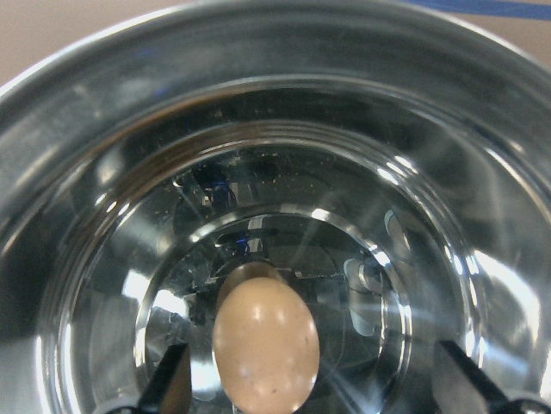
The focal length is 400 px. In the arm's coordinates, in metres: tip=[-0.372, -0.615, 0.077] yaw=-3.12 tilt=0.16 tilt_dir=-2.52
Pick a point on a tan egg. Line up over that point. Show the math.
Tan egg: pixel (264, 336)
Going straight down, the gripper lands at: (308, 351)
Gap right in the picture ≈ -0.019 m
Gap up in the picture ≈ 0.009 m
Picture right, in the arm's axes = (cos(yaw), sin(yaw)) = (cos(-3.12), sin(-3.12)) = (-1.000, -0.022)
Picture up, in the arm's axes = (-sin(yaw), cos(yaw)) = (0.022, -1.000)
Move = gap right × picture right + gap up × picture up = -0.019 × (-1.000, -0.022) + 0.009 × (0.022, -1.000) = (0.019, -0.009) m
New position = tip + move = (-0.372, -0.615) + (0.019, -0.009) = (-0.353, -0.624) m
Distance to move = √(0.019² + (-0.009)²) = 0.021 m
Lined up before the move (within 0.02 m)? 0.021 ≥ 0.02, so no
